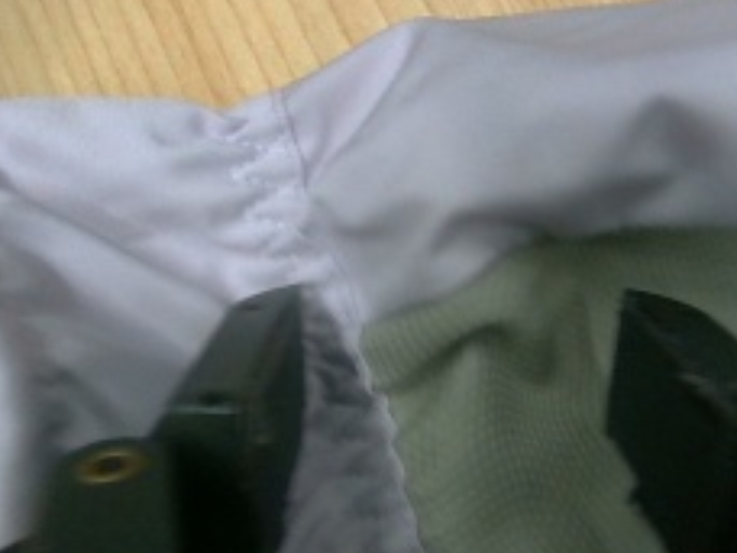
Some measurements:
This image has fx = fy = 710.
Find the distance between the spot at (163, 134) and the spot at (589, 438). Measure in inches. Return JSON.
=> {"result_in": 3.5}
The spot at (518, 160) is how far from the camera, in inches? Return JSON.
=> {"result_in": 3.6}
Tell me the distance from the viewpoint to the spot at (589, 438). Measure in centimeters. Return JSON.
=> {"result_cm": 10.6}
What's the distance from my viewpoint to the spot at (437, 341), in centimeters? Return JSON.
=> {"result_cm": 10.8}
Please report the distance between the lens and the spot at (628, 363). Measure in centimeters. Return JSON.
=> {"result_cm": 9.0}
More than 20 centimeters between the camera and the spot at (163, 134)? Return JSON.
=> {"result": false}
